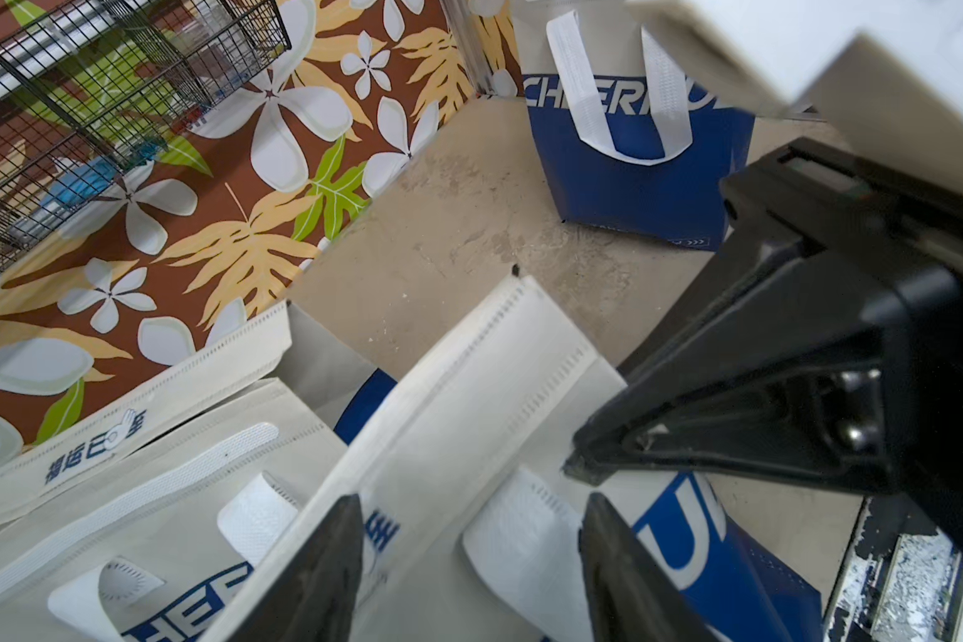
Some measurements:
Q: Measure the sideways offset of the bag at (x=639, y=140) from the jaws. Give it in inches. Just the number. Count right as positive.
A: +5.7
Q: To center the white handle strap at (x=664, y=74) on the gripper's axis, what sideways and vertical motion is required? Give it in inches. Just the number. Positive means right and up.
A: [+5.4, +3.0]
